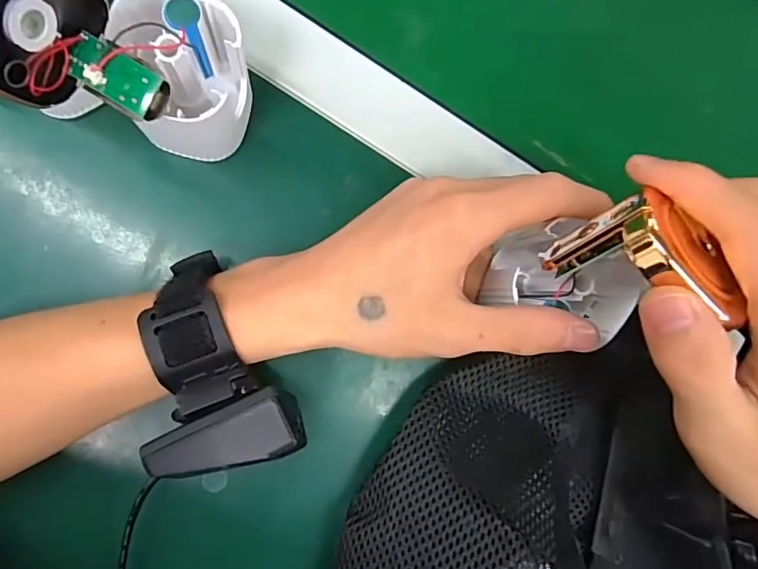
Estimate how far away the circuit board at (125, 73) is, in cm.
19.7
